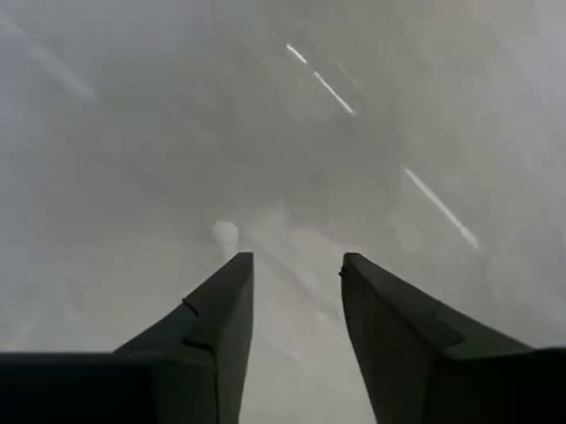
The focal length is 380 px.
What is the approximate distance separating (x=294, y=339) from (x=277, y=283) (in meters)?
0.025

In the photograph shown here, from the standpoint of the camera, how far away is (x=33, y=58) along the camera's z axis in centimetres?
10.1

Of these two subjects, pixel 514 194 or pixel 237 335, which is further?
pixel 514 194

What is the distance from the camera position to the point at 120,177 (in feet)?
0.374

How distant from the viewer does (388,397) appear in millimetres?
79

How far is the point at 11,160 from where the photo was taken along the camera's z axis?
0.108 m

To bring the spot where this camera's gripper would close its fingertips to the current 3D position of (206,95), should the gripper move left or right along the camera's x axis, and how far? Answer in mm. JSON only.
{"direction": "left", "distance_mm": 29}

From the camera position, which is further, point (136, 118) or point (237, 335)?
point (136, 118)

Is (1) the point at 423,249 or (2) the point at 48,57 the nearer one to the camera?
(2) the point at 48,57

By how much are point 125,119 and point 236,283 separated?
6.1cm

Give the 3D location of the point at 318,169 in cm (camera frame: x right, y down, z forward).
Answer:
(1.1, -1.4, 12.1)

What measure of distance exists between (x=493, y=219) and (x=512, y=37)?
0.059 m

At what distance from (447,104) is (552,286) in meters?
0.086

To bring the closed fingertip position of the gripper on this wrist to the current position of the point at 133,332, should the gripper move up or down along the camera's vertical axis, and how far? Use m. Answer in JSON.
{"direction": "down", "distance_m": 0.025}

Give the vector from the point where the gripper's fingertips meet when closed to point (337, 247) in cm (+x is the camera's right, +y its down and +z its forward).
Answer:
(1.2, -0.5, 2.2)

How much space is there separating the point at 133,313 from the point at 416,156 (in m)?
0.108

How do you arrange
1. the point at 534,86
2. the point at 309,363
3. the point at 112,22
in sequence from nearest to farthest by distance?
the point at 112,22
the point at 534,86
the point at 309,363

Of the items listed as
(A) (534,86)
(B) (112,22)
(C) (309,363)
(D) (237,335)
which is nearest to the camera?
(D) (237,335)

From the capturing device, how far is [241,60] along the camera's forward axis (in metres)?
0.108

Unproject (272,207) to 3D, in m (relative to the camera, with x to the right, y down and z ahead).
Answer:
(-0.003, -0.001, 0.124)

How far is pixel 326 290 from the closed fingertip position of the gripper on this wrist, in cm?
3.0

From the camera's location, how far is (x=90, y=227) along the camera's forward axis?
4.64 inches

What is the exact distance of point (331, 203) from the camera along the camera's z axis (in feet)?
0.413

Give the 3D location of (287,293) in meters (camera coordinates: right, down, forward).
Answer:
(0.001, 0.029, 0.135)

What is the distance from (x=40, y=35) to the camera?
0.099 metres

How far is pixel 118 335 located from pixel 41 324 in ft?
0.083

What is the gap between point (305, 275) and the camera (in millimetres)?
133
